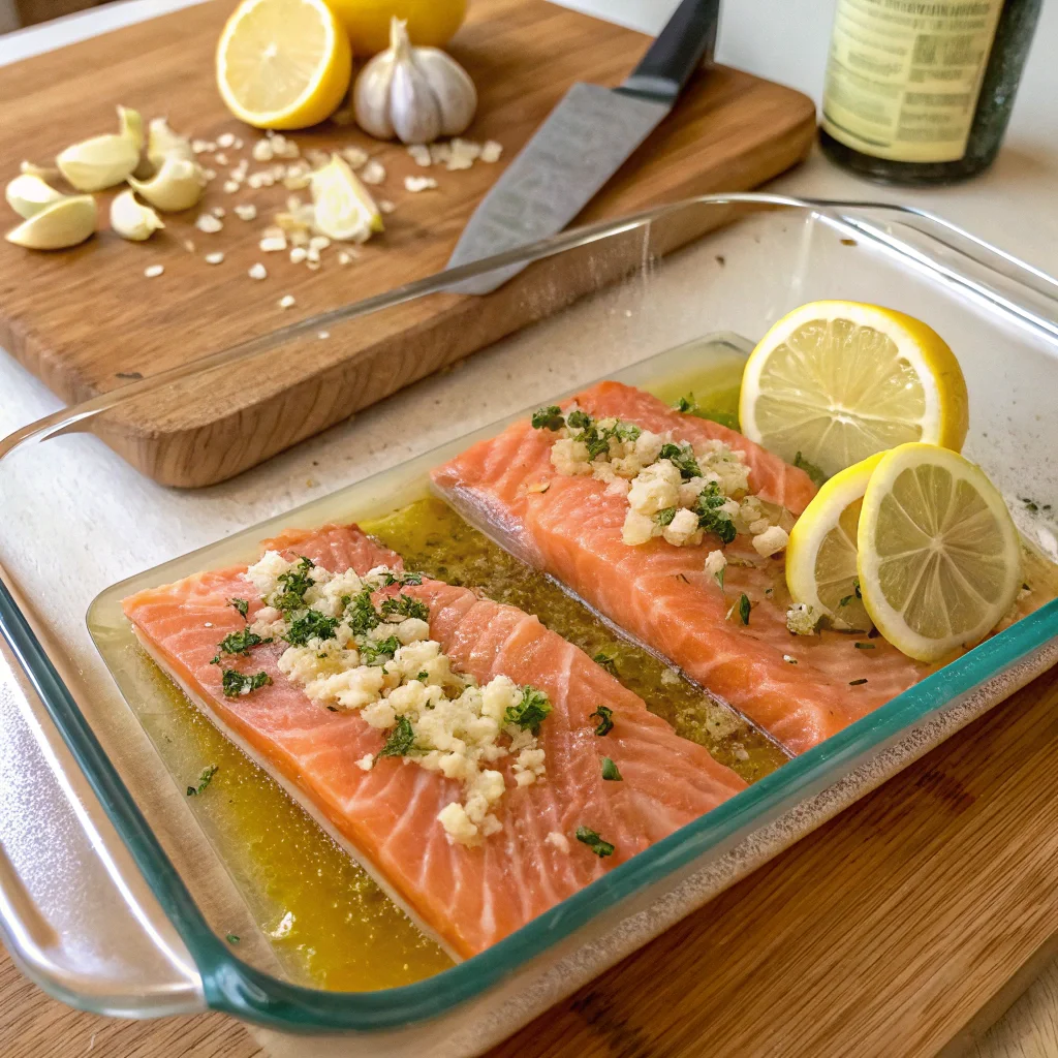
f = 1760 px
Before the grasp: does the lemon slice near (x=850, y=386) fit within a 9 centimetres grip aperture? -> Yep
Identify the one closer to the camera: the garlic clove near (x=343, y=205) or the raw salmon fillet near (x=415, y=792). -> The raw salmon fillet
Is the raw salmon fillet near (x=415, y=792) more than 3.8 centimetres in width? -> Yep
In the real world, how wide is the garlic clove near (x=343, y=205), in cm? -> About 2.2 centimetres
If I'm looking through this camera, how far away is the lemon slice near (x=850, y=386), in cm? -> About 51.1 centimetres
